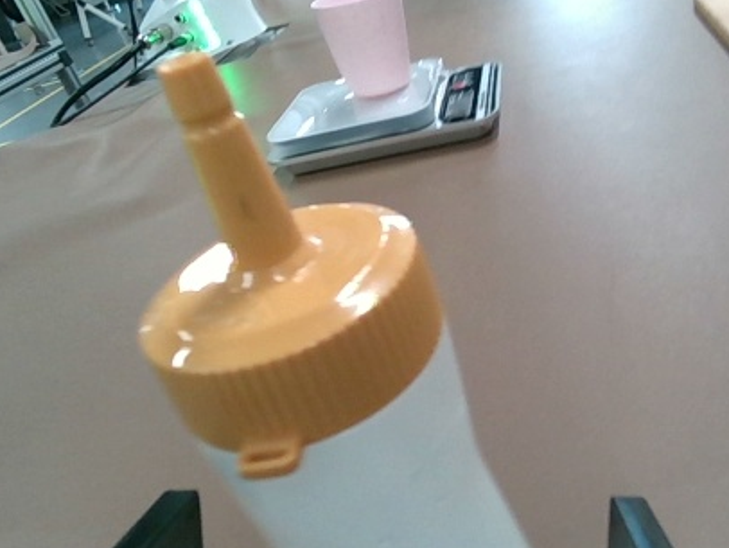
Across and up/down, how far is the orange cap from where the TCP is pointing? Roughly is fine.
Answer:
left: 1 cm and up: 5 cm
